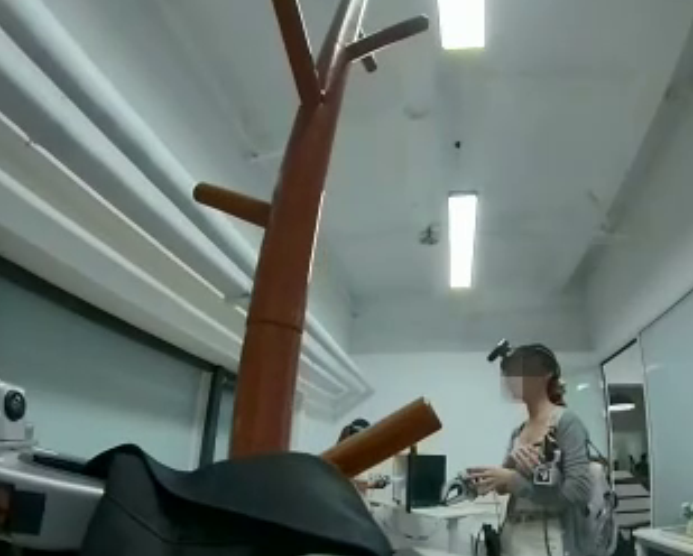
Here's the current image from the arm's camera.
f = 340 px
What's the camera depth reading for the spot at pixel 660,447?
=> 187 cm
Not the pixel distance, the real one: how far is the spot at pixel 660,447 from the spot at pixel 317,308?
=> 358 cm
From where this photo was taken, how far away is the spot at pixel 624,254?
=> 289 cm
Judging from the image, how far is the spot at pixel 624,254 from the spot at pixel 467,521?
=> 331 cm
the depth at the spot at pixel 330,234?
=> 354 cm
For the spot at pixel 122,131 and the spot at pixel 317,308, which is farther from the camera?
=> the spot at pixel 317,308
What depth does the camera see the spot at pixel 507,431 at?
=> 331 cm
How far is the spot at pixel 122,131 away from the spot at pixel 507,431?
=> 408 cm
